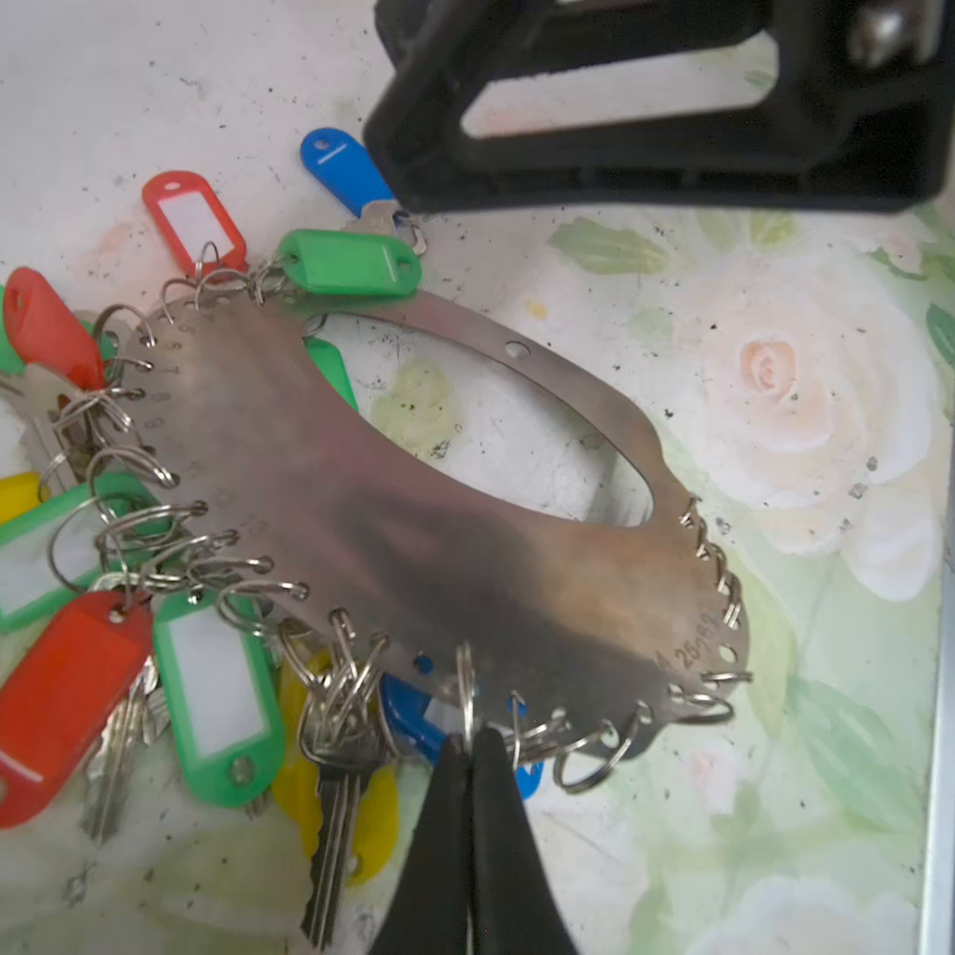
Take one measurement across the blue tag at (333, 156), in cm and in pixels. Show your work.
Real span ≈ 3.8 cm
Edge pixels: (309, 132), (377, 200)
Span in pixels = √((377 − 309)² + (200 − 132)²) = 96 px
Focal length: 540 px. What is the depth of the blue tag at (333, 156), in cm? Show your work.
Distance = focal length × real span ÷ span in pixels = 540 × 3.8 ÷ 96 = 21.4 cm
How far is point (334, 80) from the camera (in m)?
0.226
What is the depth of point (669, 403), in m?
0.195
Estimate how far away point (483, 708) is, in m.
0.113
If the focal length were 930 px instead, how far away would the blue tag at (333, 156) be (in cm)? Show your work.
Distance = focal length × real span ÷ span in pixels = 930 × 3.8 ÷ 96 = 36.8 cm
